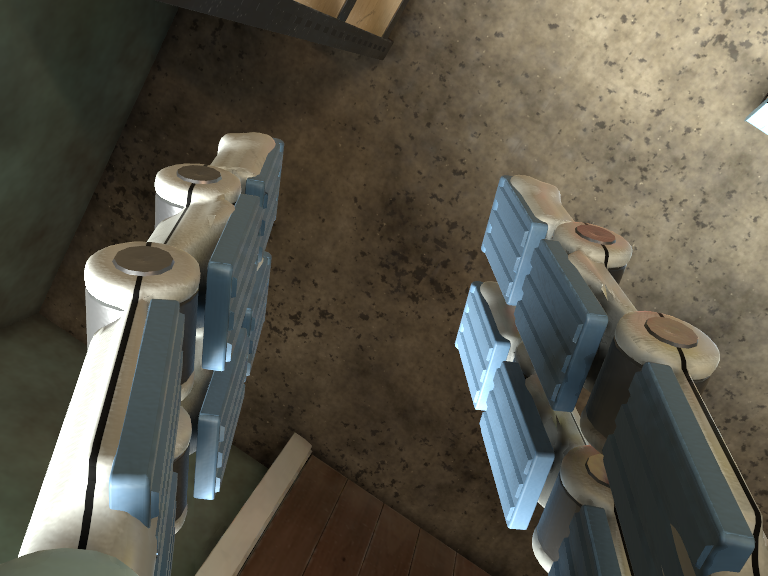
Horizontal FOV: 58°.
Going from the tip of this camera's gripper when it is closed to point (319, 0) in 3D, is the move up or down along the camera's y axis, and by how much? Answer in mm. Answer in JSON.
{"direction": "up", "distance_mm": 381}

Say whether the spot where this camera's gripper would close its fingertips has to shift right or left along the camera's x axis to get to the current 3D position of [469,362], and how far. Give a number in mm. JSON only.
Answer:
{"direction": "right", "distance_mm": 21}

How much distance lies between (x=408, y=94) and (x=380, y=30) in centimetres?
15.0

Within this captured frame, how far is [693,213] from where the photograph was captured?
1.266 metres

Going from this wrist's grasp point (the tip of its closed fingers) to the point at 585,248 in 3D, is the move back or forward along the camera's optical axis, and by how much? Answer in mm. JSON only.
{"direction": "back", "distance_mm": 23}

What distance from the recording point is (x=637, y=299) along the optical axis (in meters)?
1.326

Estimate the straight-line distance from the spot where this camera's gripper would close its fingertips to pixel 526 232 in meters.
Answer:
0.034

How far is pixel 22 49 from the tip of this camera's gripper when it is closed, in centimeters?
109.3

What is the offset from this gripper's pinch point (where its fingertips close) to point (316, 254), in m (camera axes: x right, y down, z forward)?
(-0.139, -0.070, 1.282)

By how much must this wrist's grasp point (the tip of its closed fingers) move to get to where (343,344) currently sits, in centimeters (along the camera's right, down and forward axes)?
(-8.5, 12.0, 132.3)

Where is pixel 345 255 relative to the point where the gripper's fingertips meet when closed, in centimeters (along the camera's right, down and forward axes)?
(-7.8, -6.7, 127.0)

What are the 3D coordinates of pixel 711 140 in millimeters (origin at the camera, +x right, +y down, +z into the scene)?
(583, -263, 1228)

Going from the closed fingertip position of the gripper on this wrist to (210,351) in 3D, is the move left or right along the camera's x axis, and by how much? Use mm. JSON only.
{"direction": "left", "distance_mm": 25}

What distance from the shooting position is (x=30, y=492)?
119.3cm

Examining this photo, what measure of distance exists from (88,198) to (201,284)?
151.9cm

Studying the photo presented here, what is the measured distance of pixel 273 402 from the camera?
1.543 m

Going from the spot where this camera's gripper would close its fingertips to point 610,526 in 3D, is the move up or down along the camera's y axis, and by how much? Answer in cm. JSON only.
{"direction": "down", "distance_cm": 3.6}

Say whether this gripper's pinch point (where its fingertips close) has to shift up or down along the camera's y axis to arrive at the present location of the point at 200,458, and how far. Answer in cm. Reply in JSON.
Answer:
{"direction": "down", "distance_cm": 2.8}

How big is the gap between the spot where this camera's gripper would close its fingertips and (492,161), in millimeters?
1206

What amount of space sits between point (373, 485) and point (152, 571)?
5.059 ft
